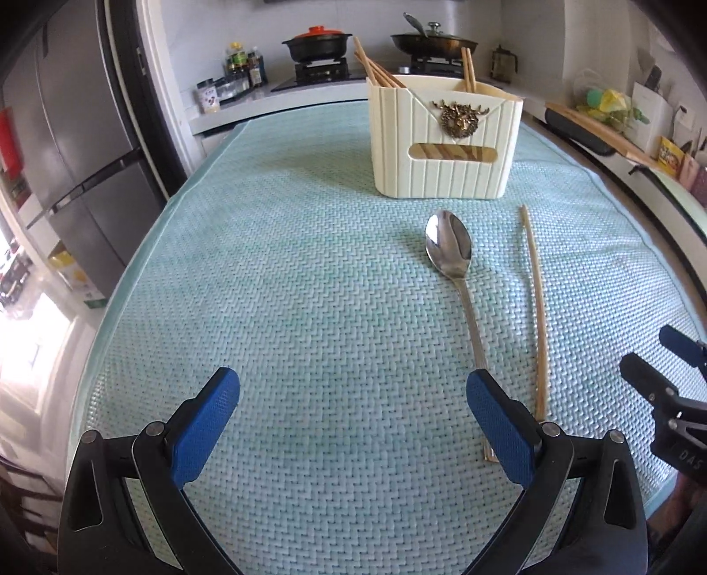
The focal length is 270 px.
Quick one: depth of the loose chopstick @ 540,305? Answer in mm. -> 180
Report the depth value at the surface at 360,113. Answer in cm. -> 53.8
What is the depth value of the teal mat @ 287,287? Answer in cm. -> 22.4
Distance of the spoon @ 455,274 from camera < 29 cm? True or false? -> True.
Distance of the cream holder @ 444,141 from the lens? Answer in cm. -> 23.0
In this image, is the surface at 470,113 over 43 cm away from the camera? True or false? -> False.
